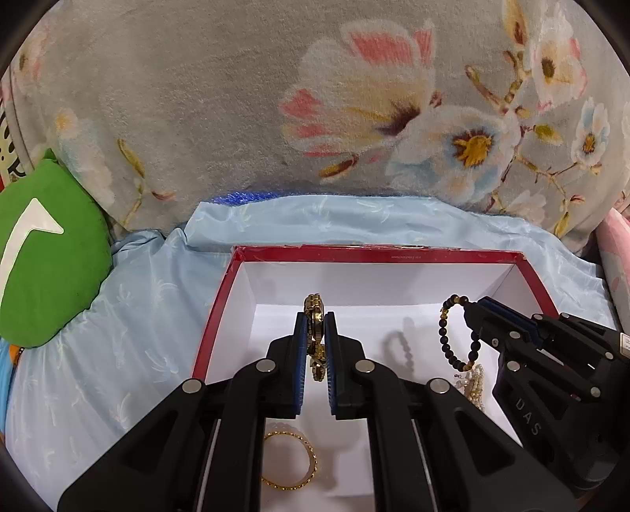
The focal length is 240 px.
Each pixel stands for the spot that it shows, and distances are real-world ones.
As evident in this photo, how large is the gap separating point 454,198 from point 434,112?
158mm

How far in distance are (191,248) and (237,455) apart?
323 millimetres

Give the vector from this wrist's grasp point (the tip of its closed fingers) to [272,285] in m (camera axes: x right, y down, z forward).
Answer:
(-0.045, -0.003, 0.119)

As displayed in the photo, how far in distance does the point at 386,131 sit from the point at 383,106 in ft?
0.11

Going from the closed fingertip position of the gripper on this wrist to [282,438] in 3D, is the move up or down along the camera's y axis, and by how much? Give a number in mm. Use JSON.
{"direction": "down", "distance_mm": 126}

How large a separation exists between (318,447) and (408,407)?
158mm

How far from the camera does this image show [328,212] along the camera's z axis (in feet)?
1.03

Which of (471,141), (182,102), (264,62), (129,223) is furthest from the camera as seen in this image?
(129,223)

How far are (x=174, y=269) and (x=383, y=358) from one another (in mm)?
273

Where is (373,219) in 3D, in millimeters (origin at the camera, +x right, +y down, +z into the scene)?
(76, -48, 311)

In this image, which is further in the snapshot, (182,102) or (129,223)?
(129,223)

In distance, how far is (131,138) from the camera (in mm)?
220

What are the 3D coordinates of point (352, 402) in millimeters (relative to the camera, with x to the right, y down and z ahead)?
(11, 45, 64)

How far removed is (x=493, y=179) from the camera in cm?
30.6

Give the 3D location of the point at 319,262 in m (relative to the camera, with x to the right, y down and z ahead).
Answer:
(0.004, 0.007, 0.227)

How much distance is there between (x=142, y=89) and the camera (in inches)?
6.94

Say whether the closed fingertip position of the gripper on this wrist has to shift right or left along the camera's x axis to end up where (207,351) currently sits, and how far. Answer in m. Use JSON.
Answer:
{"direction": "left", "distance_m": 0.076}

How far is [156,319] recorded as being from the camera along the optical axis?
238mm

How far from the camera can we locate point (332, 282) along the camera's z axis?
0.805 feet

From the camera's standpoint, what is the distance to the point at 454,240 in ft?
0.98

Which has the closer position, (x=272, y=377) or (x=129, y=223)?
(x=272, y=377)

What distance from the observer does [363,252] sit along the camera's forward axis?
0.22 metres

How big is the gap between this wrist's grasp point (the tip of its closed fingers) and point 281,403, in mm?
68

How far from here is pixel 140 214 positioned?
32.3 centimetres

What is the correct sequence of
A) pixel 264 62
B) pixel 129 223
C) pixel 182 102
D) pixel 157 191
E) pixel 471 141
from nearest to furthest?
pixel 264 62 → pixel 182 102 → pixel 471 141 → pixel 157 191 → pixel 129 223

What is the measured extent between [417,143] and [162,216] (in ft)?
1.28

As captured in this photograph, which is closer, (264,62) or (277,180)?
(264,62)
